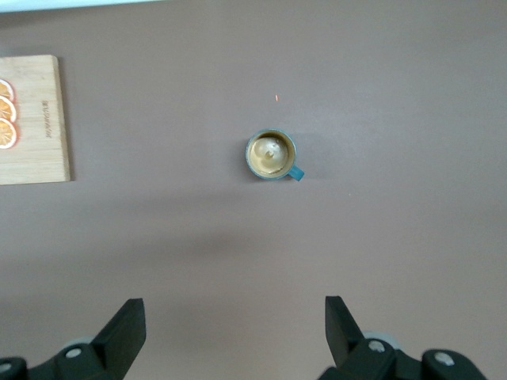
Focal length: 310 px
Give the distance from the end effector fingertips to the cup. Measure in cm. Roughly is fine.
about 44 cm
